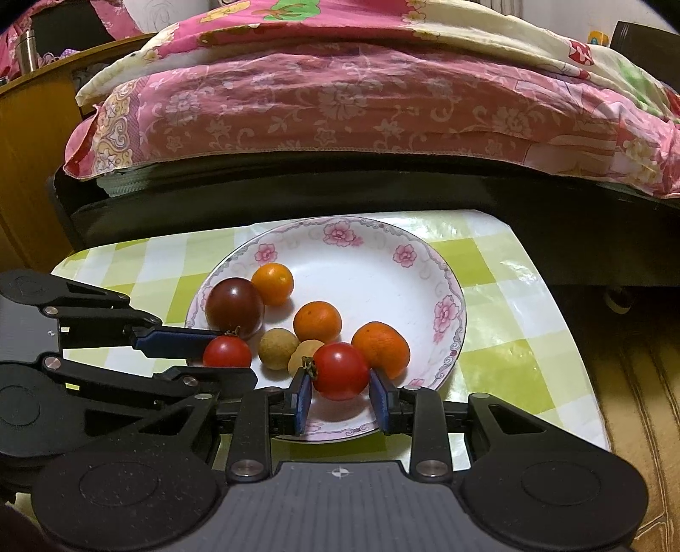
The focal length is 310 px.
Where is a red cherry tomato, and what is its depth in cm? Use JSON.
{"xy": [341, 368], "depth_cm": 13.8}
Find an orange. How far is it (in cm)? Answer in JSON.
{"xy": [383, 347], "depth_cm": 16.4}
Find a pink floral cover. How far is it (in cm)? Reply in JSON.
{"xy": [348, 96], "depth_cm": 23.7}
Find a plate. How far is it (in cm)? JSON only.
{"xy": [372, 269], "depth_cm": 24.3}
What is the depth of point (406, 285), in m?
0.225
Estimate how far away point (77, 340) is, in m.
0.112
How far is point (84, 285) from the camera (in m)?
0.134
